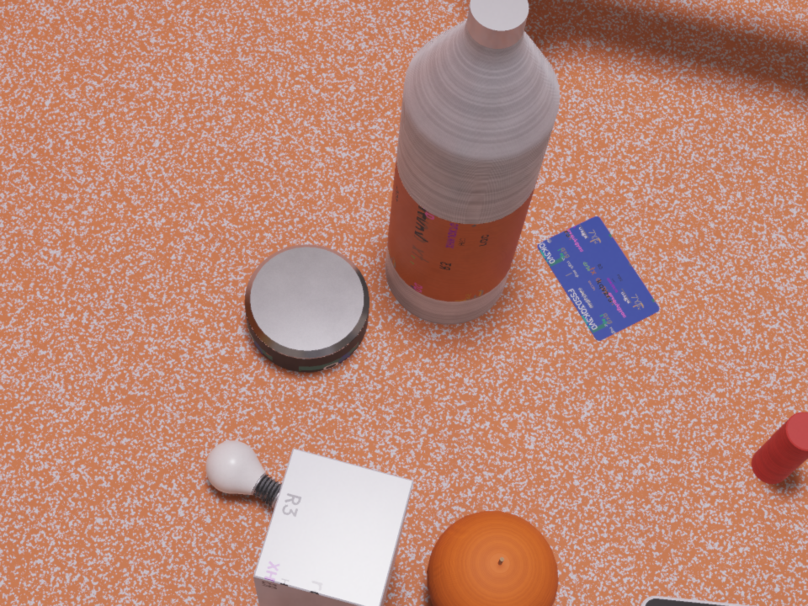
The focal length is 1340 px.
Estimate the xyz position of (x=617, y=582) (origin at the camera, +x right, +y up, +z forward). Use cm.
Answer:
(14.0, -18.3, 87.8)

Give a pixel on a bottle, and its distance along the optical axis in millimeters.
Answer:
(467,162), 737 millimeters

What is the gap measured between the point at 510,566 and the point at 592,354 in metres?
0.20

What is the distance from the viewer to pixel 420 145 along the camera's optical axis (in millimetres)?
750

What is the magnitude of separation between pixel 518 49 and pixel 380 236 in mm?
295

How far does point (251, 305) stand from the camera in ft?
2.97

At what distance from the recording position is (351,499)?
0.70 meters

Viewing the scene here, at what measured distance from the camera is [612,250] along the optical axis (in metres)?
0.98

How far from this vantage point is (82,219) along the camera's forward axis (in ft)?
3.16

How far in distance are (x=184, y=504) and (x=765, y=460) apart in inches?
15.17

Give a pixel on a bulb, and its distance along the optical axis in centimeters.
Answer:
(240, 472), 86.1 centimeters

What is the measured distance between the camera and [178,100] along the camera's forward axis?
1.01 metres

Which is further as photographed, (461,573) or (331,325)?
(331,325)

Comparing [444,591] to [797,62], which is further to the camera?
[797,62]

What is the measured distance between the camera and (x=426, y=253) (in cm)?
85.4

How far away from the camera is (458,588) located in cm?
80.3

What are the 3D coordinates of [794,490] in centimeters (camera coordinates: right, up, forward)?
(26.6, -12.7, 91.1)

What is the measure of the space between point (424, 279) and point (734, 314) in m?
0.24

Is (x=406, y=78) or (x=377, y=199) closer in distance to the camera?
(x=406, y=78)
